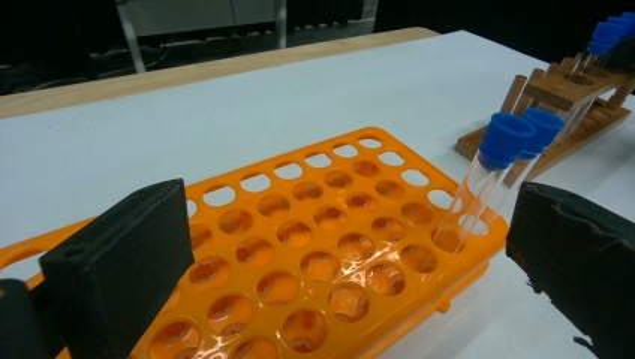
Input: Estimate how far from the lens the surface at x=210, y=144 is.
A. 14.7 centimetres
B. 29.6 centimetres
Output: B
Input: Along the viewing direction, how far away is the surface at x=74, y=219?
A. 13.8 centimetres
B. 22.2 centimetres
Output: B
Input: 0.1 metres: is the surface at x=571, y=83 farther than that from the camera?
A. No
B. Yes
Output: B
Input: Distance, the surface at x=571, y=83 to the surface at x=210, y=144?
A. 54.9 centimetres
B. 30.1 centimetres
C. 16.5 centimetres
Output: B
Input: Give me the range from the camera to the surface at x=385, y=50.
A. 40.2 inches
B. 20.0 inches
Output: B
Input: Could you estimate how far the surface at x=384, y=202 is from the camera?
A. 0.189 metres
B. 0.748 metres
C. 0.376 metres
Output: A
